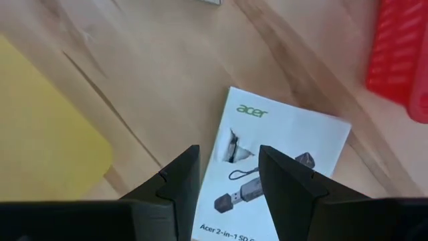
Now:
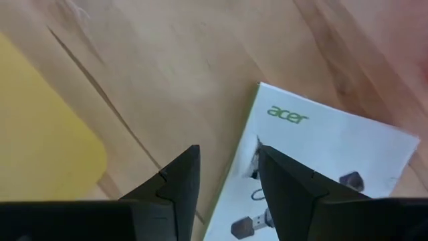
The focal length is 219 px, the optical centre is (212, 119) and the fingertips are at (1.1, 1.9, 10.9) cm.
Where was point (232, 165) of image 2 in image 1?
[212, 152]
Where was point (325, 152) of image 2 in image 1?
[283, 139]
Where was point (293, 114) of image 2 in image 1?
[256, 110]
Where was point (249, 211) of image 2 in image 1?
[227, 189]
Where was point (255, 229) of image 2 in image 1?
[234, 204]
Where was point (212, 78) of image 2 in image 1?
[194, 85]
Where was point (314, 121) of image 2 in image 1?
[273, 115]
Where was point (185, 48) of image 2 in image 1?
[172, 63]
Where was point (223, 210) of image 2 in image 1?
[207, 190]
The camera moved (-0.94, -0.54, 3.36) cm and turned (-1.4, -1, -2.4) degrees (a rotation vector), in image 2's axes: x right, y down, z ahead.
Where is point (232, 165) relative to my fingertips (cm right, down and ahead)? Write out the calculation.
In image 1: (212, 152)
Lens distortion: small
Corrected for the turn = (212, 152) rotated by (1.4, 1, 2.4) degrees = (215, 147)
Disparity in y = 147 − 165 = -18 px
Pixels from centre = 147 − 119 = 28 px
Depth = (focal length × move down − pixels from centre × move ahead) / disparity = (219 × (-0.54) − 28 × 3.36) / (-18) = (-118.26 − 94.08) / (-18) = -212.34 / (-18) = 11.8 cm
Right of the camera = (x − centre x) × depth / focal length = (232 − 212) × 11.8 / 219 = 1.1 cm
Down from the camera = (y − centre y) × depth / focal length = (165 − 119) × 11.8 / 219 = 2.5 cm
From the fingertips = (right, down, depth) − fingertips = (1.1, 2.5, 11.8) − (1.1, 1.9, 10.9) = (0.0, 0.6, 0.9) cm
If I closed now, would that point be between the fingertips? maybe
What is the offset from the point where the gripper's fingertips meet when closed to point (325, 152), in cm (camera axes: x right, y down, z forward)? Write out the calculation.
In image 1: (283, 139)
Lens distortion: small
Corrected for the turn = (283, 139) rotated by (1.4, 1, 2.4) degrees = (286, 137)
Disparity in x = 286 − 325 = -39 px
Pixels from centre = 286 − 212 = 74 px
Depth = (focal length × move right − pixels from centre × move ahead) / disparity = (219 × (-0.94) − 74 × 3.36) / (-39) = (-205.86 − 248.64) / (-39) = -454.5 / (-39) = 11.7 cm
Right of the camera = (x − centre x) × depth / focal length = (325 − 212) × 11.7 / 219 = 6.0 cm
Down from the camera = (y − centre y) × depth / focal length = (152 − 119) × 11.7 / 219 = 1.8 cm
From the fingertips = (right, down, depth) − fingertips = (6.0, 1.8, 11.7) − (1.1, 1.9, 10.9) = (4.9, -0.1, 0.8) cm
If I closed now, would that point be between the fingertips? no
